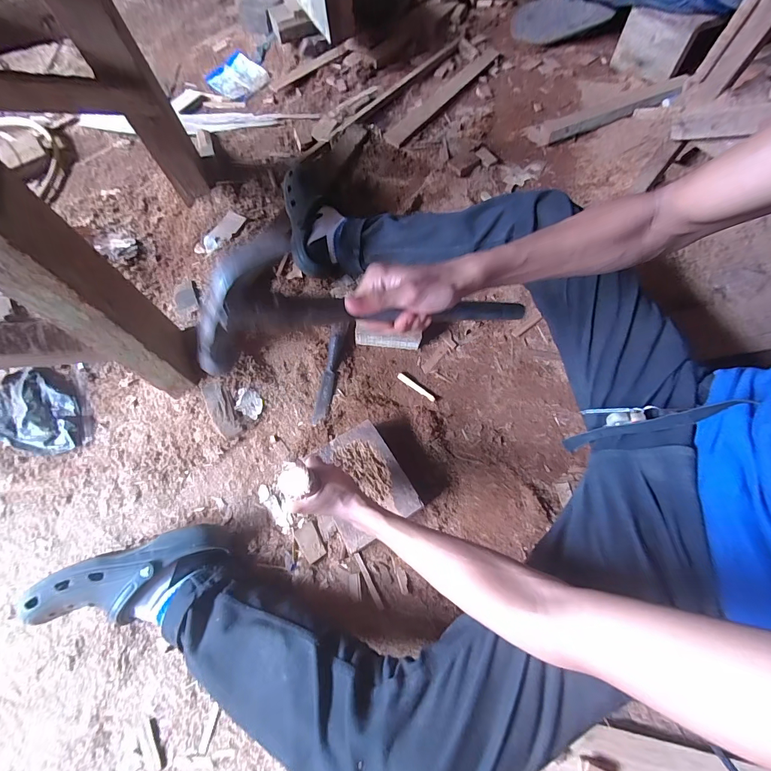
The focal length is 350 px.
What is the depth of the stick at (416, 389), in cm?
71.4
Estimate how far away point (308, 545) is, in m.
0.600
